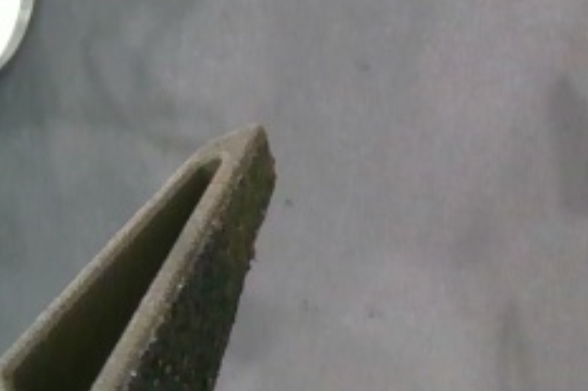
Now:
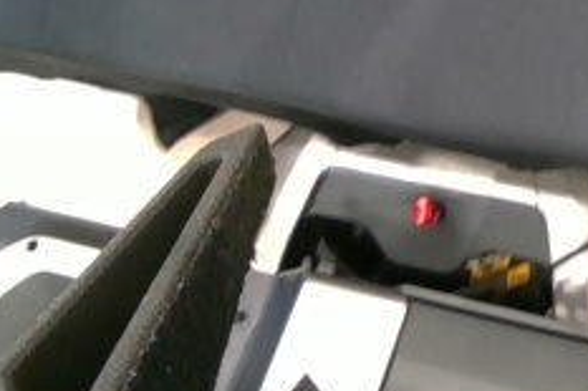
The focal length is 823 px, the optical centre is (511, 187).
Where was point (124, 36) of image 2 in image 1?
hidden
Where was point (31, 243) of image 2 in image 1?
out of view
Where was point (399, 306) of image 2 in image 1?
out of view
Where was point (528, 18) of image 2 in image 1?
out of view
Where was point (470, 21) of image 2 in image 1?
out of view
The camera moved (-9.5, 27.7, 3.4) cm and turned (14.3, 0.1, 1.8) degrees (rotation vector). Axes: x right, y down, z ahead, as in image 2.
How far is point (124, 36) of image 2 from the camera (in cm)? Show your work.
Same point in image 1: hidden, so can't triangulate
Estimated depth ≈ 35.1 cm
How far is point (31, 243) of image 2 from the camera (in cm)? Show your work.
Same point in image 1: out of view, so can't triangulate
Estimated depth ≈ 42.1 cm
